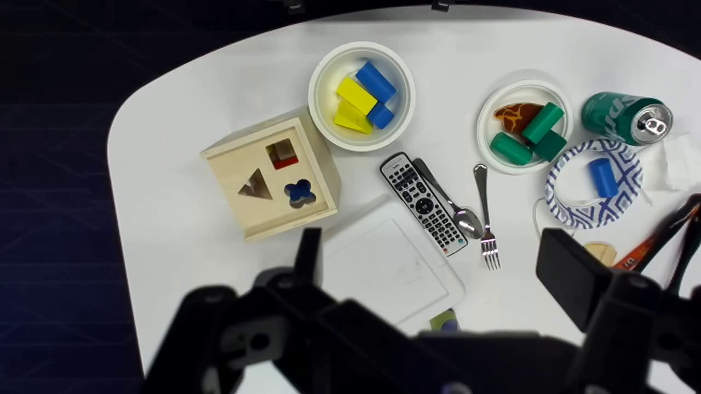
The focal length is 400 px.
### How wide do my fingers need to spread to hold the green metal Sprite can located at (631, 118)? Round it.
0.07 m

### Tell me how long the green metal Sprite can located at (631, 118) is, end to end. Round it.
0.12 m

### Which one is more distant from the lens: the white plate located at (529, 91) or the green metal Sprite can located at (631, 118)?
The white plate

